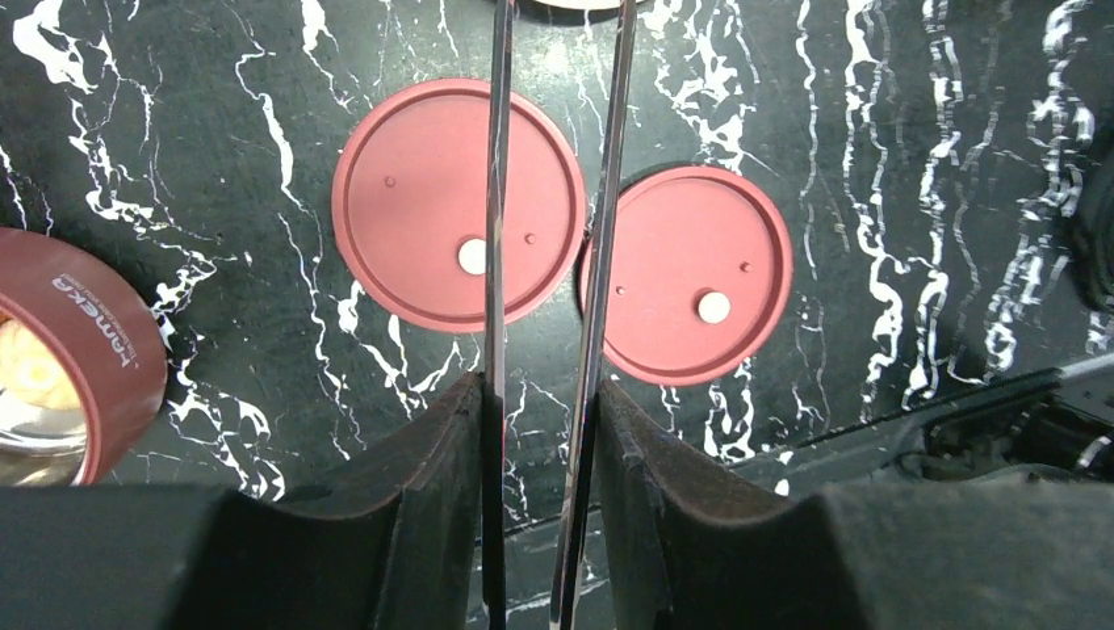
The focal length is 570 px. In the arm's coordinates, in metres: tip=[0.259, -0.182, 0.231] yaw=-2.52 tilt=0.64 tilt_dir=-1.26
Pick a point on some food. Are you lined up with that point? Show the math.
Food: at (33, 374)
Where the gripper would land if lowered vertically: (468, 260)
Offset right in the picture ≈ -0.222 m
Offset up in the picture ≈ -0.045 m
Picture right, in the arm's axes = (cos(yaw), sin(yaw)) = (cos(-2.52), sin(-2.52)) = (-0.813, -0.582)
Picture up, in the arm's axes = (-sin(yaw), cos(yaw)) = (0.582, -0.813)
Move = offset right × picture right + offset up × picture up = -0.222 × (-0.813, -0.582) + (-0.045) × (0.582, -0.813) = (0.154, 0.166) m
New position = tip + move = (0.259, -0.182) + (0.154, 0.166) = (0.413, -0.016) m
Length of the move = √(0.154² + 0.166²) = 0.226 m
Lined up (within 0.02 m)? 0.226 ≥ 0.02, so no
